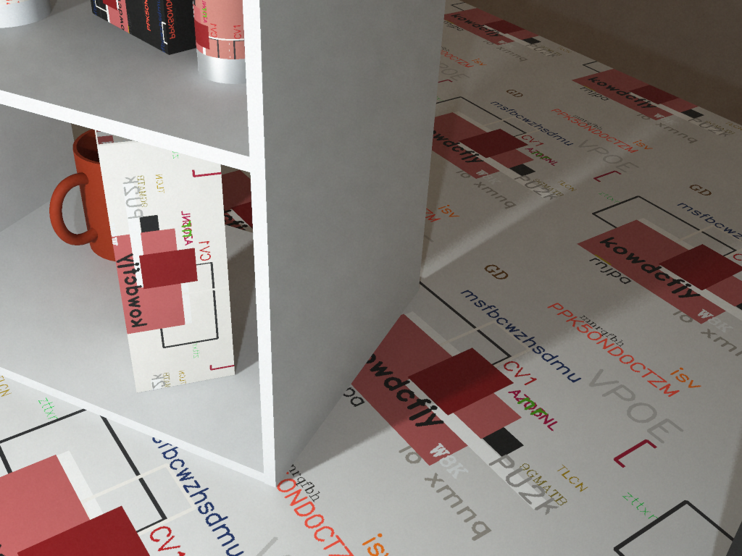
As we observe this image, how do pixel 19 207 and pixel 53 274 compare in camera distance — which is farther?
pixel 19 207

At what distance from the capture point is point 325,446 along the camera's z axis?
1.958ft

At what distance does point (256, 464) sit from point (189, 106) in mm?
241

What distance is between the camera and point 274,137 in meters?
0.426

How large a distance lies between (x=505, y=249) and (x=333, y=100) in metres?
0.372

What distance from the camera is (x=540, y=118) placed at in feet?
3.465

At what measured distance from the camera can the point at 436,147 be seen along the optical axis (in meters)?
0.980

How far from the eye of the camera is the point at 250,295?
721 mm

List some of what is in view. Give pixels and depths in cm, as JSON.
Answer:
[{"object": "box", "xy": [169, 261], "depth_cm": 56.4}]

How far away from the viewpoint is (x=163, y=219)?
545 millimetres

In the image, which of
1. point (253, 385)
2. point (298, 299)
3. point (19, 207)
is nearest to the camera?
point (298, 299)

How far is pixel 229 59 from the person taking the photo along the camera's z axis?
1.613 feet

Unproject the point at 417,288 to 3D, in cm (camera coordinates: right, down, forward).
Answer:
(4.0, 0.9, 74.5)

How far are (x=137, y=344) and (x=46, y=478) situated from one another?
0.105m

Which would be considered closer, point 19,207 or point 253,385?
point 253,385

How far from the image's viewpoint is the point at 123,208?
20.94 inches

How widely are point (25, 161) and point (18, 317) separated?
0.582ft

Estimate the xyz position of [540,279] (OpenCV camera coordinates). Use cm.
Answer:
(15.3, 0.1, 77.4)
